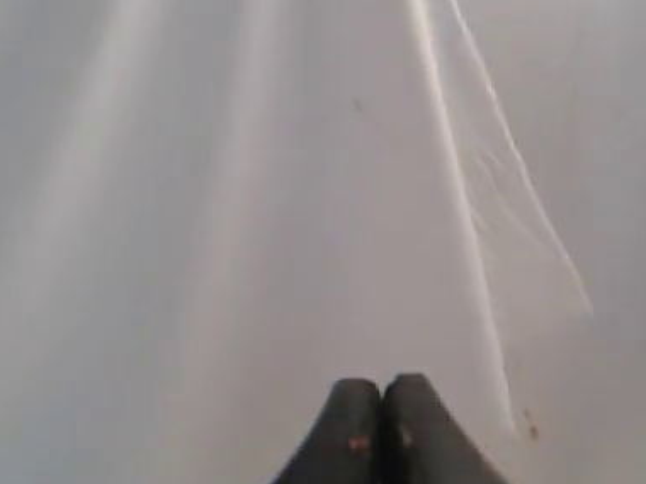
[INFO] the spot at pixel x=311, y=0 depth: 27.0 inches
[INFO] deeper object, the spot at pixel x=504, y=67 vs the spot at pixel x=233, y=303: The spot at pixel x=504, y=67
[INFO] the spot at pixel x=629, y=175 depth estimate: 31.2 inches
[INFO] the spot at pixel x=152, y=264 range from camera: 24.2 inches
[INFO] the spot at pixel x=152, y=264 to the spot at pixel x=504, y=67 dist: 14.2 inches
